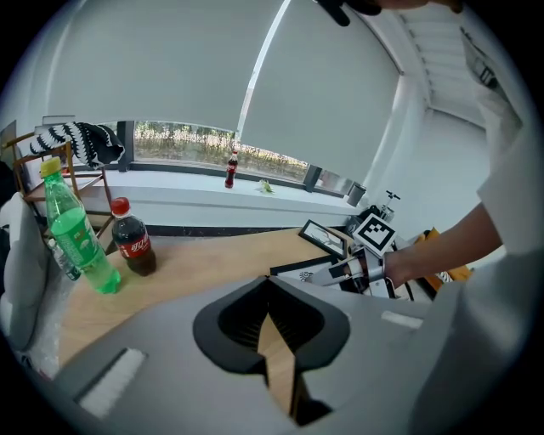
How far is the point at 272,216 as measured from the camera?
104.5 cm

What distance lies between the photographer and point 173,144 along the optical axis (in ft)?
2.50

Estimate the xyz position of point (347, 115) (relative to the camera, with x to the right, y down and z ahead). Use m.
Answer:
(0.728, -0.942, 0.923)

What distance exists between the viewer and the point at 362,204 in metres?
1.59

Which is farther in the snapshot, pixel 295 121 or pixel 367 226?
pixel 295 121

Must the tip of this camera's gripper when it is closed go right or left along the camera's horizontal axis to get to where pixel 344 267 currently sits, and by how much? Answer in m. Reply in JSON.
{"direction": "right", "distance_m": 0.123}

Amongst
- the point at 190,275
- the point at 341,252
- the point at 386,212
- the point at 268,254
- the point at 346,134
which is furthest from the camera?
the point at 386,212

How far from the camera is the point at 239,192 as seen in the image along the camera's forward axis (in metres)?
0.83

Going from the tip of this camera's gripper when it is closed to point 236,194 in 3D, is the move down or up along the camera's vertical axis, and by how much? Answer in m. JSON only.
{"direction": "up", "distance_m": 0.190}

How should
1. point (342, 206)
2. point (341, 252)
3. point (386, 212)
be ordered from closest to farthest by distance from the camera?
point (341, 252) < point (342, 206) < point (386, 212)

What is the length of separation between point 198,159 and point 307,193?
1059 millimetres

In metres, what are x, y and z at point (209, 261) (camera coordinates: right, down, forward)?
(-0.147, 0.112, 0.285)

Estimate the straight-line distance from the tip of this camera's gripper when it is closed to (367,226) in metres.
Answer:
0.20

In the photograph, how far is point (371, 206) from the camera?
1.57 metres

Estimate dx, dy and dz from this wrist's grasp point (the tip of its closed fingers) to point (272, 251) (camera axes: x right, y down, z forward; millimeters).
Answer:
(-1, 55, 268)

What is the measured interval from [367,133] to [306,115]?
0.89 metres

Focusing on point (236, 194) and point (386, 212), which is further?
point (386, 212)

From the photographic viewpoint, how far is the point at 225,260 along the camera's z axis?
0.30 meters

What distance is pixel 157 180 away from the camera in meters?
0.65

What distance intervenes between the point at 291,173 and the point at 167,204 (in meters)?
1.12

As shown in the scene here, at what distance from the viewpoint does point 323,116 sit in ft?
2.87

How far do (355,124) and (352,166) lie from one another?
1.542 ft

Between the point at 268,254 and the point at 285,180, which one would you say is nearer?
the point at 268,254

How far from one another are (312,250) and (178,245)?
0.41m

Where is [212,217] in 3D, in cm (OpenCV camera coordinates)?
(-40.5, 1.8, 84.9)

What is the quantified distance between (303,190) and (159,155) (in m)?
1.37

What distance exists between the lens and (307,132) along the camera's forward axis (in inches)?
36.09
